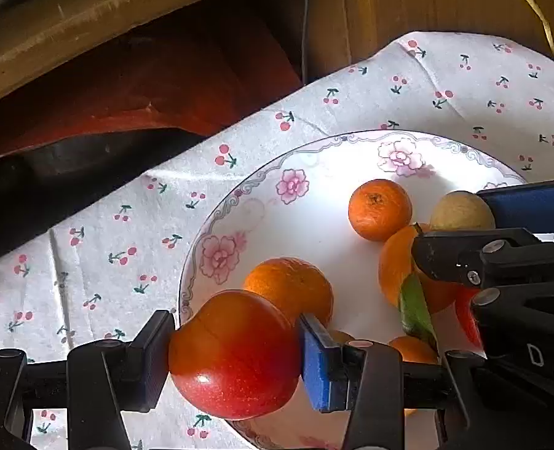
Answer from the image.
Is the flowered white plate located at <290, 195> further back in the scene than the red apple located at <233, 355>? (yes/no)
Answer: Yes
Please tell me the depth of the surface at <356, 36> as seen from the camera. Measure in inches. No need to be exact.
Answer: 13in
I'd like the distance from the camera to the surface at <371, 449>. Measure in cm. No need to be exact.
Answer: 7cm
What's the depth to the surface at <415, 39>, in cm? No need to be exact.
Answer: 31cm
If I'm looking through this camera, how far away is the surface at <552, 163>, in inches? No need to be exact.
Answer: 10in
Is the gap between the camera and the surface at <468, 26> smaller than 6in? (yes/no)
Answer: No
